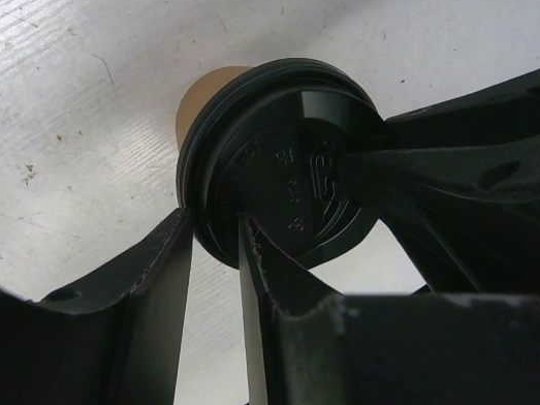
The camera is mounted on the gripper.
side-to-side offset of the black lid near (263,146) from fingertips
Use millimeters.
17 mm right

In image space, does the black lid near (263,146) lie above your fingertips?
yes

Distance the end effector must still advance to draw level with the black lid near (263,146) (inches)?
0.6 in

